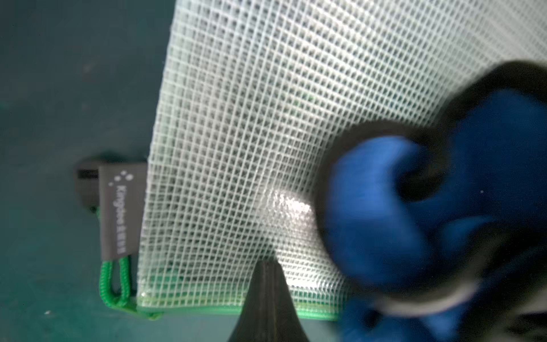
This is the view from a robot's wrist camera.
[request] Length of the grey tag?
[reply] It's about 3.5 cm long.
[request] From the camera, how far is the grey tag?
[reply] That's 6.9 cm.
